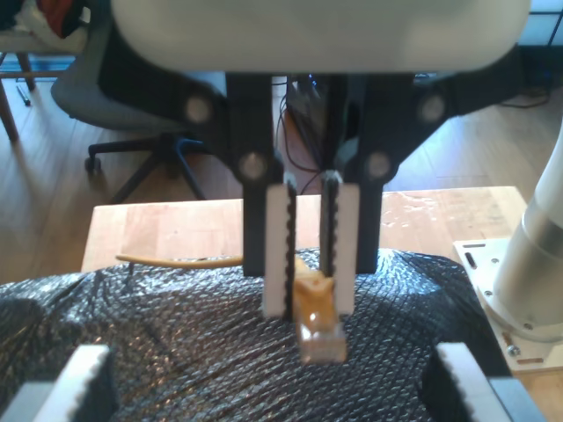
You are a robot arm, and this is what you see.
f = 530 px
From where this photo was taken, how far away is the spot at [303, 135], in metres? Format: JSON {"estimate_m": 2.027}
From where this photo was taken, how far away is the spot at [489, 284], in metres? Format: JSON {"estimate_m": 0.634}
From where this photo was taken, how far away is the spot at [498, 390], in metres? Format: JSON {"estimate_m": 0.107}
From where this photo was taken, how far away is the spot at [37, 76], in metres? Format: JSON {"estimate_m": 2.051}
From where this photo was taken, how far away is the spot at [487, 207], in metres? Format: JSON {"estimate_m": 0.749}
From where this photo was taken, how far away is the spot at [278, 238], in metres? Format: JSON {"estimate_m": 0.167}
